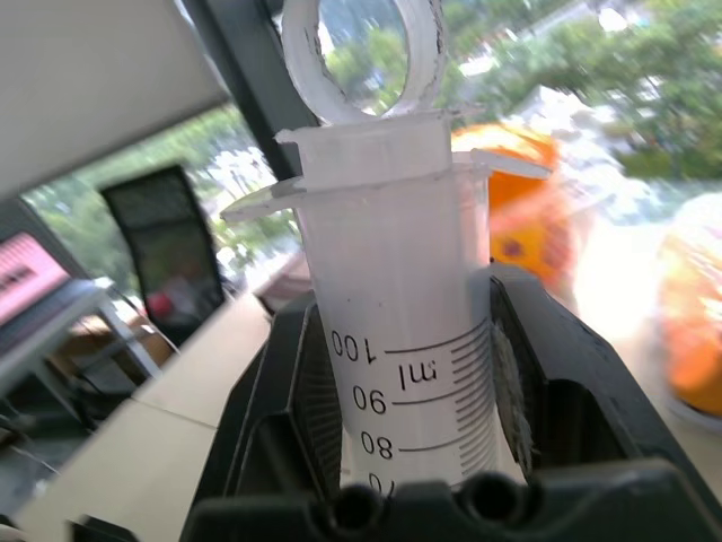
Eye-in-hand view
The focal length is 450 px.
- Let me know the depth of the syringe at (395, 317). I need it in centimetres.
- 7.6 cm.
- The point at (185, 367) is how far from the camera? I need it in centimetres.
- 66.7 cm.
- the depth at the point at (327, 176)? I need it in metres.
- 0.073 m.
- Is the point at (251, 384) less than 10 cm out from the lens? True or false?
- True.
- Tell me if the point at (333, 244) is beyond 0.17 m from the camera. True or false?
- False.
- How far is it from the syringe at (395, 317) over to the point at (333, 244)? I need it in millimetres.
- 16 mm.
